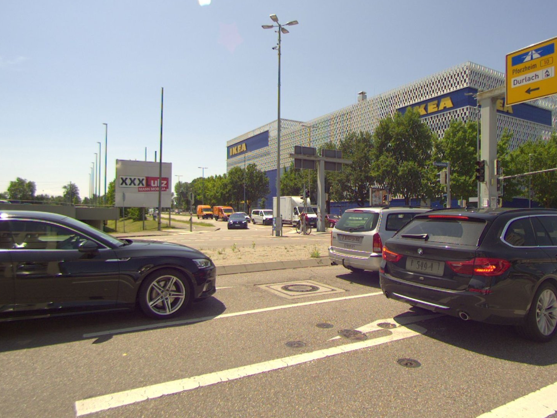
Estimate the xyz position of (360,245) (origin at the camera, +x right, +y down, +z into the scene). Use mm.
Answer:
(1591, 681, 7305)

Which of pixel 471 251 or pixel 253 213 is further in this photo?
pixel 253 213

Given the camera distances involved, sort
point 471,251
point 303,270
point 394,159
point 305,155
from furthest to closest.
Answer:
point 394,159
point 305,155
point 303,270
point 471,251

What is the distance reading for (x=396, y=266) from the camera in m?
4.57

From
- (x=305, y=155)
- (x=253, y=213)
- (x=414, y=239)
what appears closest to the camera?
(x=414, y=239)

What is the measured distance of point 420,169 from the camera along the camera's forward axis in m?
59.3

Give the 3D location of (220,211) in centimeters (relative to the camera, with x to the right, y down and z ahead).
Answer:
(-938, 41, 6129)

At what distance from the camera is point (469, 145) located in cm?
5331

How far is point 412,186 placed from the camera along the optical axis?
63439 mm

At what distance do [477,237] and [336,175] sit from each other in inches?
2775

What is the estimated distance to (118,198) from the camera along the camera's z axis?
3534 centimetres

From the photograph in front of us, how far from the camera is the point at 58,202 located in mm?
33566

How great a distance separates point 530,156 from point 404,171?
1770cm

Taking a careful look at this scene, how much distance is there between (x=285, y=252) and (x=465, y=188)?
51.4 m

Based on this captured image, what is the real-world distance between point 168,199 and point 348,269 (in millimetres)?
31329

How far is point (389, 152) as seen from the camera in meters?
66.6

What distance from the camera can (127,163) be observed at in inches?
1405

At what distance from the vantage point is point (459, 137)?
178ft

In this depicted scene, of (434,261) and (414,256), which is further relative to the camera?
(414,256)

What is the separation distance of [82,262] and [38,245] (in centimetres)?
141

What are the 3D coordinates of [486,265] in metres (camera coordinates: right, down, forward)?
(2.15, 0.56, 3.87)

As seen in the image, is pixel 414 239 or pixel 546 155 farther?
pixel 546 155

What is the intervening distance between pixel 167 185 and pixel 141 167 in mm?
2865
